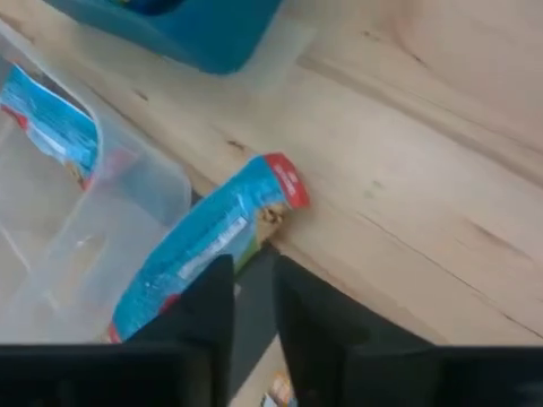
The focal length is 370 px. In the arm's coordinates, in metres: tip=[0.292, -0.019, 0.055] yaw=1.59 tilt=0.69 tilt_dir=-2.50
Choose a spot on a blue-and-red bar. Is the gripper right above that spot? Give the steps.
Blue-and-red bar: pixel (50, 124)
Going straight down, the gripper lands at: (311, 270)
Error right in the image ≈ -0.147 m
Error up in the image ≈ 0.089 m
Image right, in the arm's axes = (cos(yaw), sin(yaw)) = (cos(1.59), sin(1.59)) = (-0.019, 1.000)
Image up, in the arm's axes = (-sin(yaw), cos(yaw)) = (-1.000, -0.019)
Move = error right * image right + error up * image up = -0.147 * (-0.019, 1.000) + 0.089 * (-1.000, -0.019) = (-0.086, -0.149) m
Goal = tip + move = (0.292, -0.019) + (-0.086, -0.149) = (0.206, -0.168) m
Distance to move = sqrt((-0.086)^2 + (-0.149)^2) = 0.172 m
Lined up (within 0.02 m)? 0.172 >= 0.02, so no
